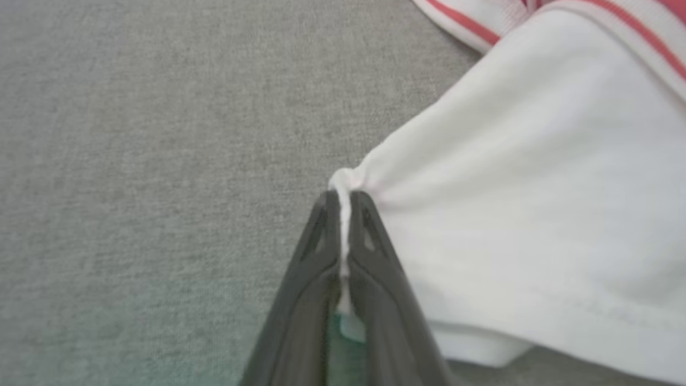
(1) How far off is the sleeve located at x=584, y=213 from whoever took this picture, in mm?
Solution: I'd say 92 mm.
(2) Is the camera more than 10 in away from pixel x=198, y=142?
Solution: No
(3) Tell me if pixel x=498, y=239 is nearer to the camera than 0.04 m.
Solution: No
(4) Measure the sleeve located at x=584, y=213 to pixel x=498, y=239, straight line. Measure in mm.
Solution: Approximately 22 mm.
